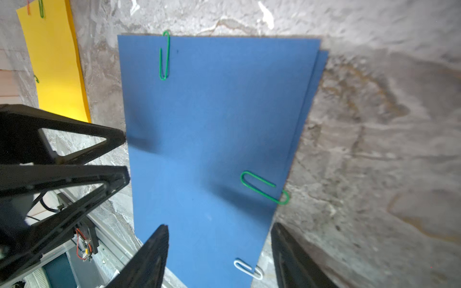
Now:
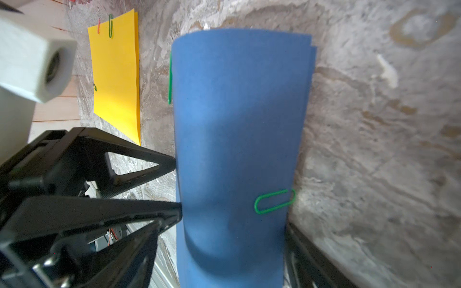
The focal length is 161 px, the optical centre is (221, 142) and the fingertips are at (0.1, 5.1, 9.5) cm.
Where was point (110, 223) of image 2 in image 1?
[41, 189]
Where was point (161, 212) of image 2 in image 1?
[103, 175]
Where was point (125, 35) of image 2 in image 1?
[57, 12]
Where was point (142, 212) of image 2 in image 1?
[79, 175]
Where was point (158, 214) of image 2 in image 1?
[100, 177]
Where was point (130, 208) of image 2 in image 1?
[65, 172]
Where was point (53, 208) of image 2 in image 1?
out of view
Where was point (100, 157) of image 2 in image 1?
[32, 135]
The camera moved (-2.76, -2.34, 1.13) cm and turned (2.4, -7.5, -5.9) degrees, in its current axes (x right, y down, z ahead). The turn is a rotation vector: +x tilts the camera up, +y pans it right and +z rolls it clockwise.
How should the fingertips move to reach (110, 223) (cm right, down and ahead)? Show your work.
In image 1: (41, 189)
Lens distortion: small
Corrected for the turn = (41, 189) rotated by (-2.4, 7.5, 5.9) degrees = (78, 174)
Parallax in y = 174 - 223 = -49 px
Pixels from centre = 174 - 142 = 32 px
Depth = (focal length * move down - pixels from centre * move ahead) / parallax = (161 * (-2.34) - 32 * 1.13) / (-49) = (-376.74 - 36.16) / (-49) = -412.9 / (-49) = 8.4 cm
Right of the camera: about -5.8 cm
Down from the camera: about 4.0 cm
Offset = (right, down, depth) - fingertips = (-5.8, 4.0, 8.4) - (0.1, 5.1, 9.5) = (-5.9, -1.1, -1.1) cm
Would the fingertips close on that exact spot? no
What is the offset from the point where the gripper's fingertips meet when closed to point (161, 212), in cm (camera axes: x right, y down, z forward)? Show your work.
In image 1: (103, 175)
Lens distortion: small
Corrected for the turn = (103, 175) rotated by (-2.4, 7.5, 5.9) degrees = (129, 169)
Parallax in y = 169 - 212 = -43 px
Pixels from centre = 169 - 142 = 27 px
Depth = (focal length * move down - pixels from centre * move ahead) / parallax = (161 * (-2.34) - 27 * 1.13) / (-43) = (-376.74 - 30.51) / (-43) = -407.25 / (-43) = 9.5 cm
Right of the camera: about -3.5 cm
Down from the camera: about 3.9 cm
Offset = (right, down, depth) - fingertips = (-3.5, 3.9, 9.5) - (0.1, 5.1, 9.5) = (-3.6, -1.2, 0.0) cm
Would the fingertips close on that exact spot? maybe
